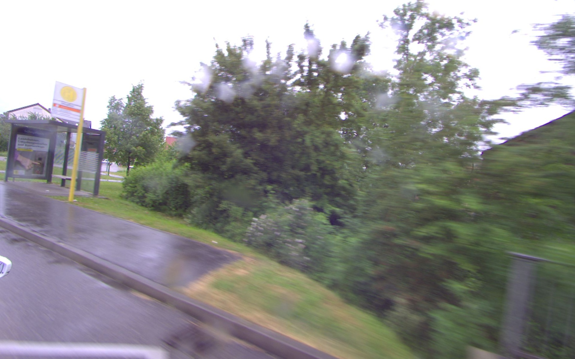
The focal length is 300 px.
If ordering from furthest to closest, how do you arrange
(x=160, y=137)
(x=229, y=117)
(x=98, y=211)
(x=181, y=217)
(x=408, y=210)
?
(x=160, y=137) → (x=181, y=217) → (x=229, y=117) → (x=98, y=211) → (x=408, y=210)

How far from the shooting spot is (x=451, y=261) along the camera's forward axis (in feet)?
12.7

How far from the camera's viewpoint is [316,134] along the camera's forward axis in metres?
10.5

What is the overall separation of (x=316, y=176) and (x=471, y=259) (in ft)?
28.9

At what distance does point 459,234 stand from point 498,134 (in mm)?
1564

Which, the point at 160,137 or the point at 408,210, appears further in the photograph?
the point at 160,137

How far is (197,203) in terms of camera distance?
41.8 feet

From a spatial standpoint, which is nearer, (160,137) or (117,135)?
(117,135)

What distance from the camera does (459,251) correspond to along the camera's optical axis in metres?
3.80

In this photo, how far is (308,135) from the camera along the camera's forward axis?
10.5 m

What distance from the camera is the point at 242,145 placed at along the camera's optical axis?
10219 mm

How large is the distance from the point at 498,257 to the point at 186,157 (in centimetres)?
959

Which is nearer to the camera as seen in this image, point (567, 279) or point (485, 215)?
point (567, 279)

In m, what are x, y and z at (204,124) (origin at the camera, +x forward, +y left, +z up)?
(9.33, 2.66, 1.93)

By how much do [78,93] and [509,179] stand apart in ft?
36.1

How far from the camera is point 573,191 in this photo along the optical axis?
365 cm

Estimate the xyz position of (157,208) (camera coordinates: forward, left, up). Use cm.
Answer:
(1231, 549, -84)

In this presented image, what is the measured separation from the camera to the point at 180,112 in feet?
28.4

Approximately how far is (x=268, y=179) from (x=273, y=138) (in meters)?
2.08

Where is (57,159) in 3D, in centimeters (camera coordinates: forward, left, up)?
(1369, 1071, 124)

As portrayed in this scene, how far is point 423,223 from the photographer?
14.2ft

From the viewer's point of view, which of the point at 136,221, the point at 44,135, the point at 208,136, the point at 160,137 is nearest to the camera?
the point at 136,221

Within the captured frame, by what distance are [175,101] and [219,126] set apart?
1564 millimetres
